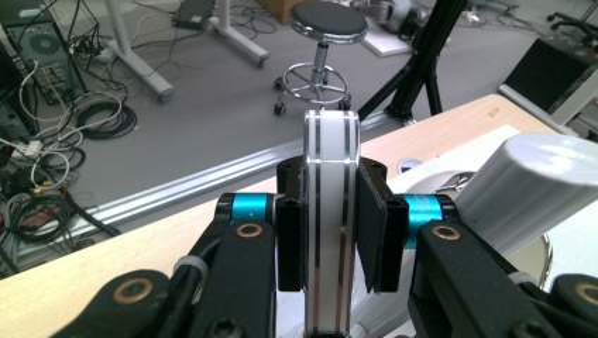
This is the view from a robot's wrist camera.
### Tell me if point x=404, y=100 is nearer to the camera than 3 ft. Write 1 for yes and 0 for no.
0

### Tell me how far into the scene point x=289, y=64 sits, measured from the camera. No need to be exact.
6 ft

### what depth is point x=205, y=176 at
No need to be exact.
4 ft

